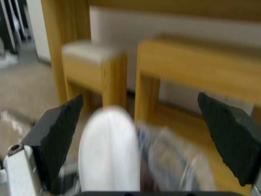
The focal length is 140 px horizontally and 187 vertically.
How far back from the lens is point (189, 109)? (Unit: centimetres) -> approx. 110.5 cm
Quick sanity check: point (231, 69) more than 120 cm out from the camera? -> no
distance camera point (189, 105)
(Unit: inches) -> approx. 43.2 in
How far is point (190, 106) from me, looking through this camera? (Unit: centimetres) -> approx. 109.7 cm
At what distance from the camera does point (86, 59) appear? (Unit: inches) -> approx. 30.9 in
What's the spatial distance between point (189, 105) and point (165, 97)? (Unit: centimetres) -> approx. 18.9 cm
